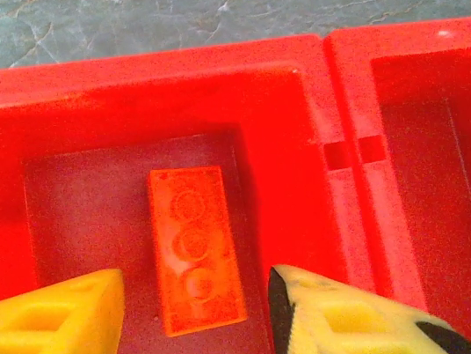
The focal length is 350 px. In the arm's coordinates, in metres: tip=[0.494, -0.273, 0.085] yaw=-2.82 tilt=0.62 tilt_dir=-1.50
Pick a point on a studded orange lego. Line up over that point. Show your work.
Studded orange lego: pixel (199, 287)
Spot straight below the gripper: (176, 262)
Offset right in the picture ~ 0.009 m
Offset up in the picture ~ -0.009 m
Picture right, in the arm's axes = (cos(yaw), sin(yaw)) = (cos(-2.82), sin(-2.82)) = (-0.949, -0.316)
Picture up, in the arm's axes = (-sin(yaw), cos(yaw)) = (0.316, -0.949)
Move = offset right * picture right + offset up * picture up = 0.009 * (-0.949, -0.316) + (-0.009) * (0.316, -0.949) = (-0.011, 0.006) m
New position = tip + move = (0.494, -0.273) + (-0.011, 0.006) = (0.483, -0.267) m
Length of the move = sqrt((-0.011)**2 + 0.006**2) = 0.013 m
Already lined up (within 0.02 m)? 0.013 < 0.02, so yes
